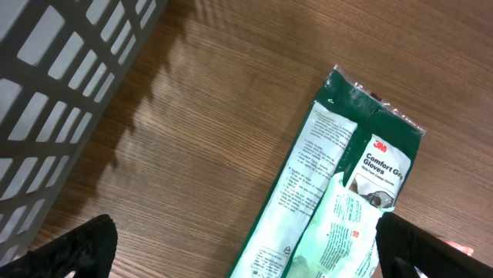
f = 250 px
After a 90-degree clockwise rotation of the image, is the packet located at (x=351, y=120) positioned above or below the grid located at (x=72, y=39)?
below
If the grid located at (x=72, y=39) and the packet located at (x=351, y=120) were both pushed leftward across the camera's view, which of the packet located at (x=351, y=120) or the grid located at (x=72, y=39) would be in the lead?
the grid
Suppose the picture is drawn on a screen starting at its bottom row. Which shows up first, the packet located at (x=351, y=120) or the grid located at (x=72, y=39)?
the packet
If someone wrongly assumed the grid located at (x=72, y=39) and the packet located at (x=351, y=120) were equally far from the camera, would they overestimate or underestimate how big the packet located at (x=351, y=120) is compared with the grid located at (x=72, y=39)?
underestimate
If the gripper traveled in a straight line from the camera to each object, which trip would be longer, the grid located at (x=72, y=39) or the packet located at (x=351, y=120)?
the packet
